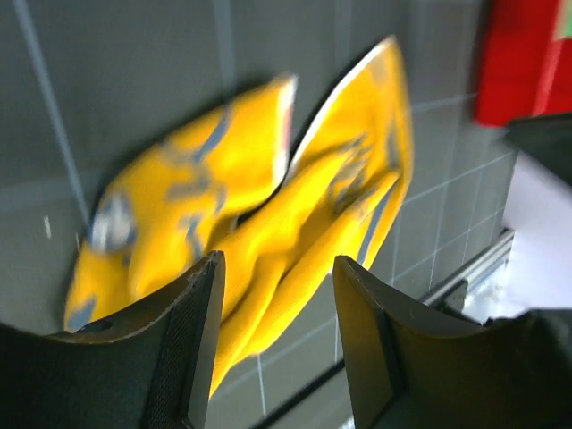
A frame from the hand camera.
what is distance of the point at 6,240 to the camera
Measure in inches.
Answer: 7.1 inches
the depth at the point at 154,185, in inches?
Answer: 7.8 inches
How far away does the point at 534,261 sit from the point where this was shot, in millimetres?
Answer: 734 millimetres
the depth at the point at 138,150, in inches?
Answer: 8.3 inches
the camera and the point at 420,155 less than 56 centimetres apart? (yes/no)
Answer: Yes
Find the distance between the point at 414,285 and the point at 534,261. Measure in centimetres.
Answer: 40.7 centimetres
